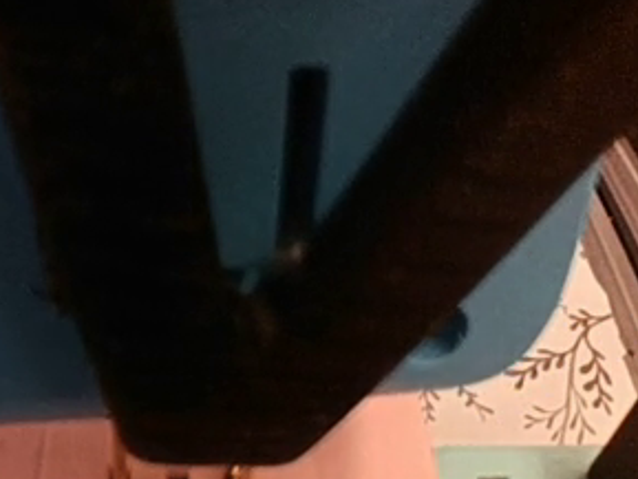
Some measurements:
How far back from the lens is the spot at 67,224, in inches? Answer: Roughly 1.6 in
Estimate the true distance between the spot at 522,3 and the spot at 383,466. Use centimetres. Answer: Roughly 5.3 cm
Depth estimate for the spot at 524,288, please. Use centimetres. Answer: Roughly 6.1 cm
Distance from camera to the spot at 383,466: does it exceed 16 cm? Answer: Nope
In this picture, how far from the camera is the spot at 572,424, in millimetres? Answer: Roughly 214 mm
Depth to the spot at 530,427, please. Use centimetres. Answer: Roughly 21.1 cm
